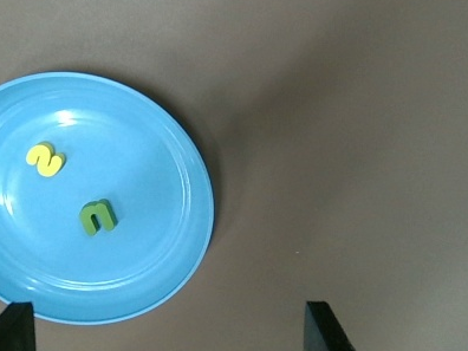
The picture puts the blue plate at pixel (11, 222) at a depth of 13.7 inches.
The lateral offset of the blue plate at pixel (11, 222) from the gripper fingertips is 5.3 inches to the left.
